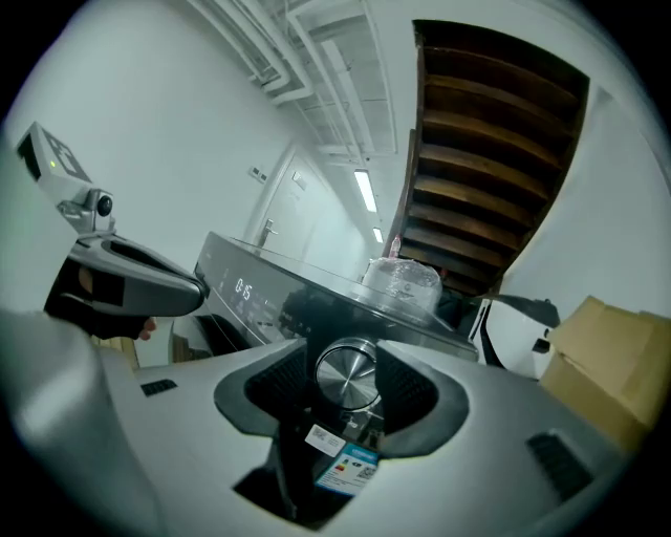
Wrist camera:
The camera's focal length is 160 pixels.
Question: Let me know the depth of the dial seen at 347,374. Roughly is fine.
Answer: 12 cm.

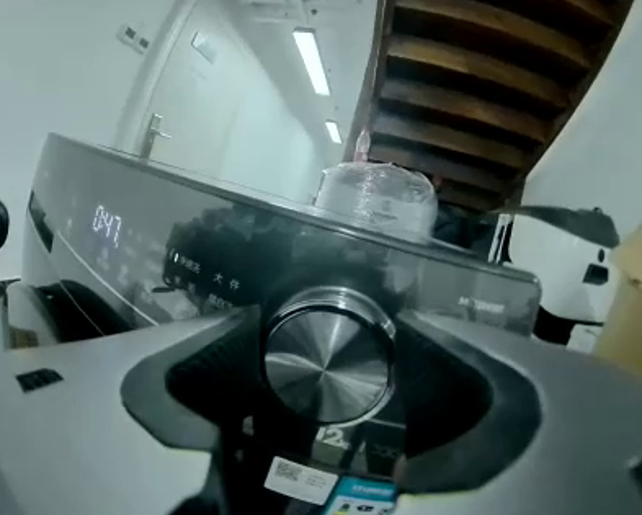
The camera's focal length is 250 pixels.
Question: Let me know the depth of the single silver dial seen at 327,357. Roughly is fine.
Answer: 10 cm.

